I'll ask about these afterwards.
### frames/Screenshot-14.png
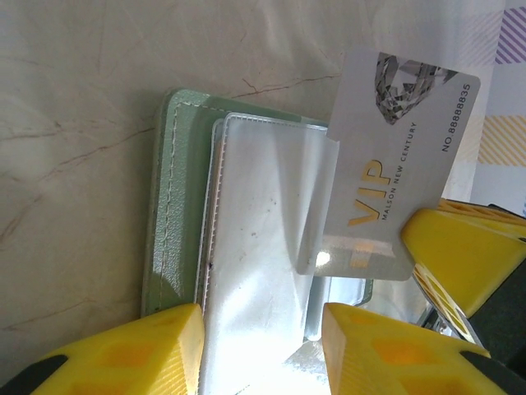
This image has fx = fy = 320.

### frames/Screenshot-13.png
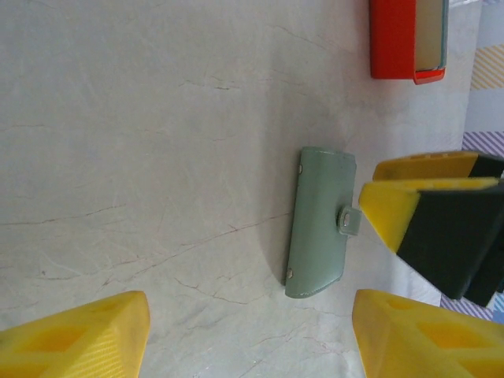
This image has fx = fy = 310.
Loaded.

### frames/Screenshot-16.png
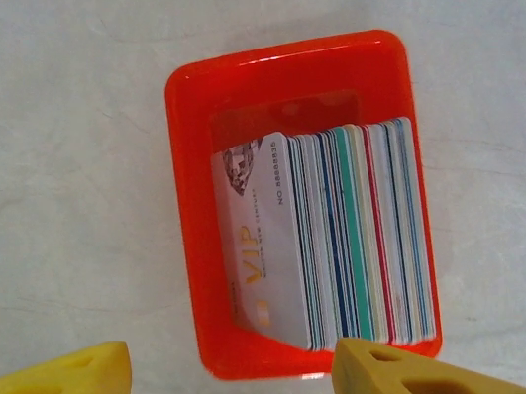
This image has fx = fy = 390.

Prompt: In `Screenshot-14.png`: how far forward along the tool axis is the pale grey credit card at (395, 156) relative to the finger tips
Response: 48 mm.

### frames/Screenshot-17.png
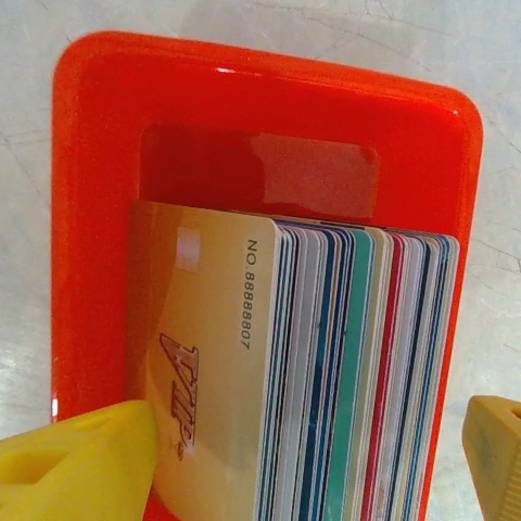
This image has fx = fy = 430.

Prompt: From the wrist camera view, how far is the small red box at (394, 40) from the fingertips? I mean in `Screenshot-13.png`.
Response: 261 mm.

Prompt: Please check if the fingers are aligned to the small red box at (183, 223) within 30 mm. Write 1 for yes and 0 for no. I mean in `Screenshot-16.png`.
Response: 1

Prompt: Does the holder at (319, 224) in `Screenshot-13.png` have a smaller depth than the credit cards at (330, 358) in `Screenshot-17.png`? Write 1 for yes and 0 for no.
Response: 0

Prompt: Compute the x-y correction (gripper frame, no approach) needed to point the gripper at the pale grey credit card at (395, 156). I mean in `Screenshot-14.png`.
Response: Right by 51 mm and up by 33 mm.

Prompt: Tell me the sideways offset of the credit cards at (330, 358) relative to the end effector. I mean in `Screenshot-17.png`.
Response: Right by 4 mm.

